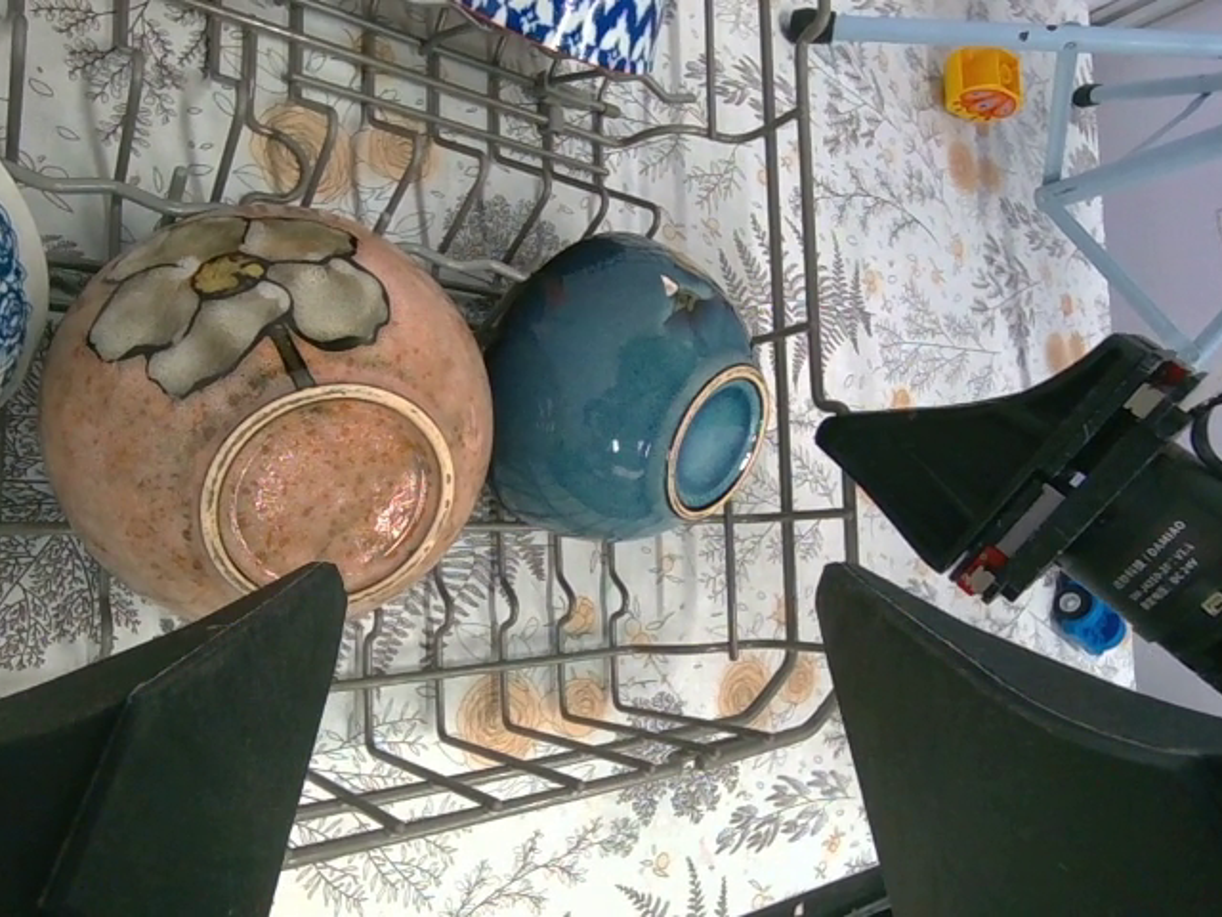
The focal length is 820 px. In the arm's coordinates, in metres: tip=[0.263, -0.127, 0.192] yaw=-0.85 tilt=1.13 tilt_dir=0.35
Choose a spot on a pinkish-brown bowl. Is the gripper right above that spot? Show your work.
Pinkish-brown bowl: pixel (268, 396)
Spot straight below the gripper: (384, 572)
Error right in the image ≈ -0.036 m
Error up in the image ≈ 0.041 m
Image right, in the arm's axes = (cos(yaw), sin(yaw)) = (cos(-0.85), sin(-0.85)) = (0.660, -0.751)
Image up, in the arm's axes = (-sin(yaw), cos(yaw)) = (0.751, 0.660)
Move = error right · image right + error up · image up = -0.036 · (0.660, -0.751) + 0.041 · (0.751, 0.660) = (0.007, 0.054) m
New position = tip + move = (0.263, -0.127) + (0.007, 0.054) = (0.270, -0.073) m
Length of the move = √(0.007² + 0.054²) = 0.054 m
Lined up (within 0.02 m)? 0.054 ≥ 0.02, so no
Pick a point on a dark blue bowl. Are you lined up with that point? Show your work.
Dark blue bowl: pixel (629, 386)
Spot straight below the gripper: (384, 572)
Error right in the image ≈ 0.080 m
Error up in the image ≈ 0.061 m
Image right, in the arm's axes = (cos(yaw), sin(yaw)) = (cos(-0.85), sin(-0.85)) = (0.660, -0.751)
Image up, in the arm's axes = (-sin(yaw), cos(yaw)) = (0.751, 0.660)
Move = error right · image right + error up · image up = 0.080 · (0.660, -0.751) + 0.061 · (0.751, 0.660) = (0.099, -0.020) m
New position = tip + move = (0.263, -0.127) + (0.099, -0.020) = (0.362, -0.147) m
Length of the move = √(0.099² + (-0.020)²) = 0.101 m
Lined up (within 0.02 m)? 0.101 ≥ 0.02, so no
